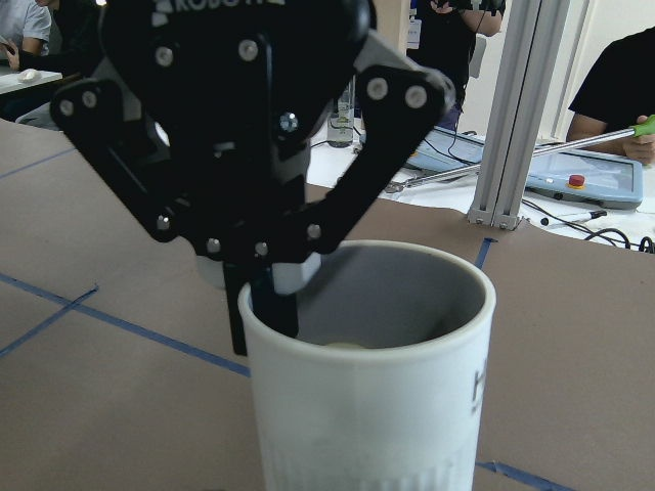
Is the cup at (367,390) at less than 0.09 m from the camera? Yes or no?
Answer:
no
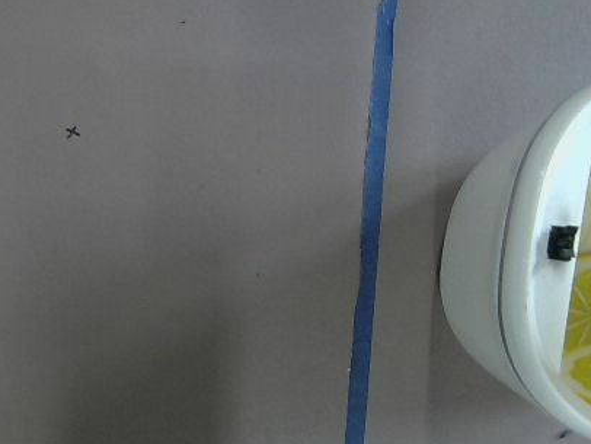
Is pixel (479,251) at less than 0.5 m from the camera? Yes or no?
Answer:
yes
